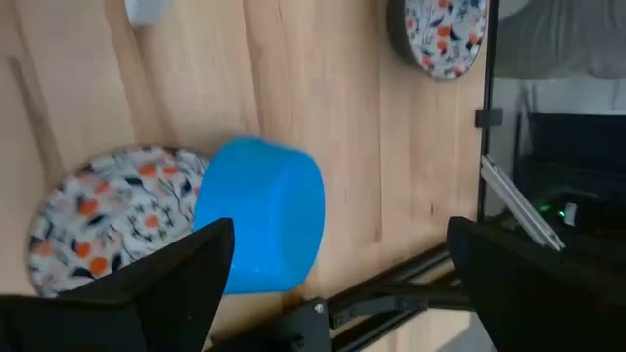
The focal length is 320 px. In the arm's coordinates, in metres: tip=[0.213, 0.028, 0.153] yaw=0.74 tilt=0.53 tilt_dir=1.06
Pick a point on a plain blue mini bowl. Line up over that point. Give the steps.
Plain blue mini bowl: at (261, 189)
Where the gripper would land: (261, 188)
Error right in the image ~ 0.000 m
Error up in the image ~ 0.000 m
Image right, in the arm's axes = (cos(yaw), sin(yaw)) = (cos(0.74), sin(0.74)) = (0.738, 0.674)
Image up, in the arm's axes = (-sin(yaw), cos(yaw)) = (-0.674, 0.738)
Move = error right * image right + error up * image up = 0.000 * (0.738, 0.674) + 0.000 * (-0.674, 0.738) = (0.000, 0.000) m
New position = tip + move = (0.213, 0.028) + (0.000, 0.000) = (0.213, 0.028) m
Distance to move = sqrt(0.000**2 + 0.000**2) = 0.000 m
Lined up before the move (within 0.02 m)? 0.000 < 0.02, so yes
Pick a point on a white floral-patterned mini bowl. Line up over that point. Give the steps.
White floral-patterned mini bowl: at (115, 213)
Where the gripper would land: (261, 188)
Error right in the image ~ -0.079 m
Error up in the image ~ -0.023 m
Image right, in the arm's axes = (cos(yaw), sin(yaw)) = (cos(0.74), sin(0.74)) = (0.738, 0.674)
Image up, in the arm's axes = (-sin(yaw), cos(yaw)) = (-0.674, 0.738)
Move = error right * image right + error up * image up = -0.079 * (0.738, 0.674) + (-0.023) * (-0.674, 0.738) = (-0.043, -0.070) m
New position = tip + move = (0.213, 0.028) + (-0.043, -0.070) = (0.170, -0.042) m
Distance to move = sqrt((-0.043)**2 + (-0.070)**2) = 0.082 m
Lined up before the move (within 0.02 m)? 0.082 >= 0.02, so no
